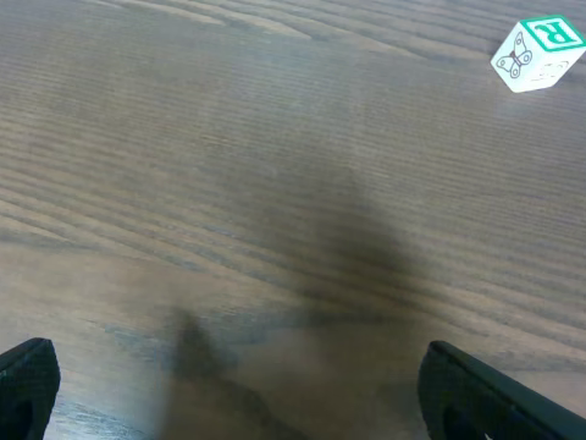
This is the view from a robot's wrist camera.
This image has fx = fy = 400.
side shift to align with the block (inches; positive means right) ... 7.0
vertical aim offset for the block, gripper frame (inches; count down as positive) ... -2.5
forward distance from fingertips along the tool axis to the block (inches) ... 6.9
